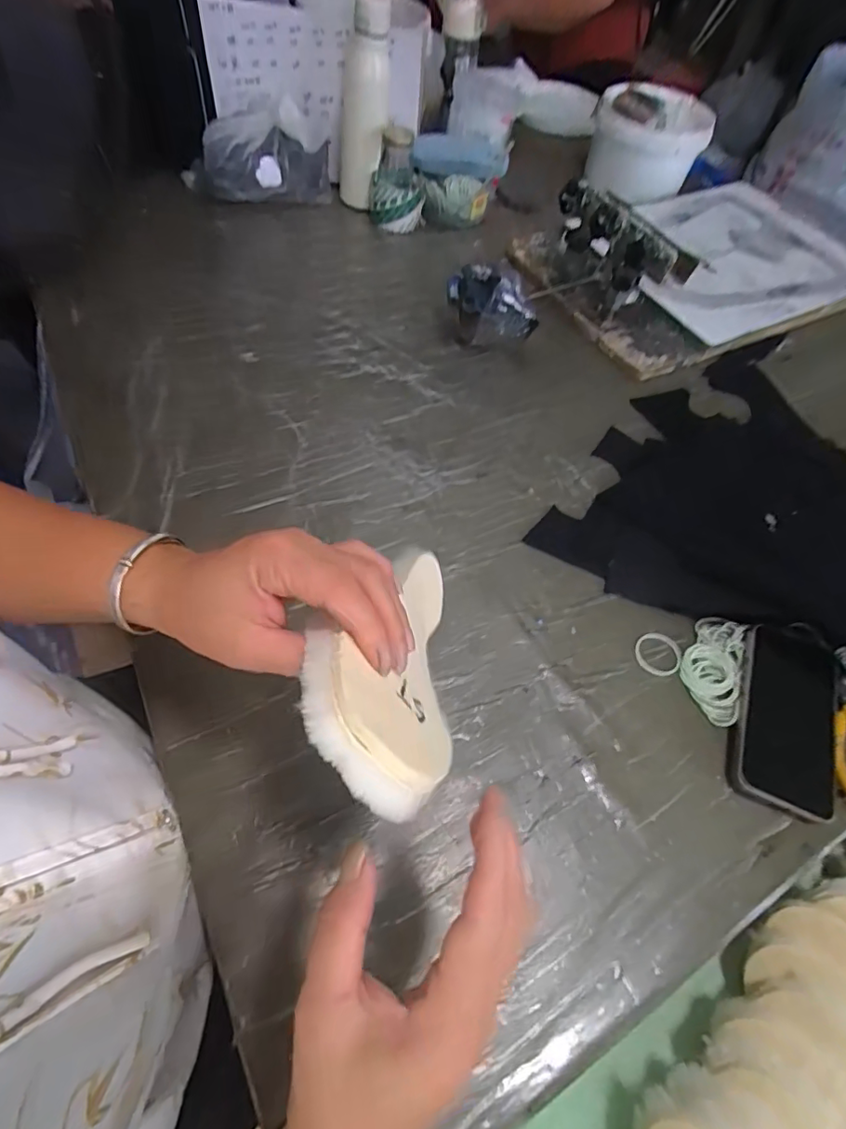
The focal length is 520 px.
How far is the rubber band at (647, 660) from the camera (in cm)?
48.3
